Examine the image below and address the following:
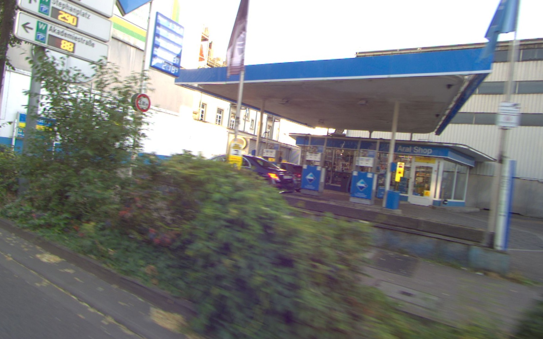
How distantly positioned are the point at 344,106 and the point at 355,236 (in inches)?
335

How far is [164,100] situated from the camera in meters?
24.5

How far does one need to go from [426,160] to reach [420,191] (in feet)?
11.7

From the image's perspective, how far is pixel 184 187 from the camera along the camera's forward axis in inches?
163

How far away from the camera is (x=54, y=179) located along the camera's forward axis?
4.94 meters

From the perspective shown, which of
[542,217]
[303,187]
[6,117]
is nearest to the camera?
[303,187]

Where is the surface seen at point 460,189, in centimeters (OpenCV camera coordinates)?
(1362, 140, 2366)

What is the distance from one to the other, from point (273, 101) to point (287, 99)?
42.6 inches

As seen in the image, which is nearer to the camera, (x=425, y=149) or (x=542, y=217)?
(x=425, y=149)

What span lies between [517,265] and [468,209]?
14240mm

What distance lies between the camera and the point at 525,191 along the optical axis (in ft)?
70.3

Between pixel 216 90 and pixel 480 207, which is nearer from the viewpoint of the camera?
pixel 216 90

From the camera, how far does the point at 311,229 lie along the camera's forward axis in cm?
722

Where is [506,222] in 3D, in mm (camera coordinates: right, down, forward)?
(3886, 841, 5435)

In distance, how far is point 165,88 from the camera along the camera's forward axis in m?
24.5

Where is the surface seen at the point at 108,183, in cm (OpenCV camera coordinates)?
(-232, 19, 459)

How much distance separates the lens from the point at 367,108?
45.7ft

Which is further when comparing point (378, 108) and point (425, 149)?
point (425, 149)

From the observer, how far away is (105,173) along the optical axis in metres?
5.07

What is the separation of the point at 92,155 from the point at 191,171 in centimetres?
190

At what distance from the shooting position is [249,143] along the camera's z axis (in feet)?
98.9

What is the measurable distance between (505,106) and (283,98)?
9.39 m

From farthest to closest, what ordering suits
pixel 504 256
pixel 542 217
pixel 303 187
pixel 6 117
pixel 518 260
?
pixel 542 217 > pixel 6 117 > pixel 303 187 > pixel 518 260 > pixel 504 256
